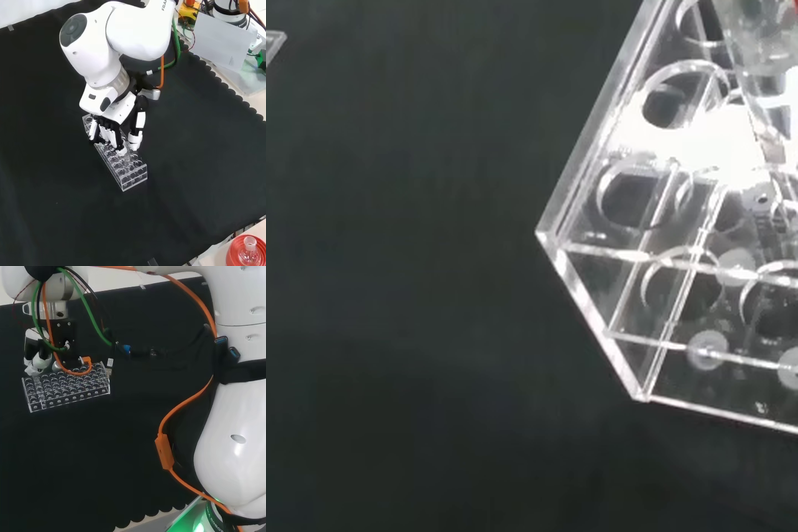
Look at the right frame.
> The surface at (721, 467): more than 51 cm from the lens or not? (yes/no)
No.
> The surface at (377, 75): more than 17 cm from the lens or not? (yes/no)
Yes.
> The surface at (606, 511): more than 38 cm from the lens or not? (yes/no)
No.
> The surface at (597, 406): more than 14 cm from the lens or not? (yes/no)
Yes.
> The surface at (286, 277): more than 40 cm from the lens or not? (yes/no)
No.
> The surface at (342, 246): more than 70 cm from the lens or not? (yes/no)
No.
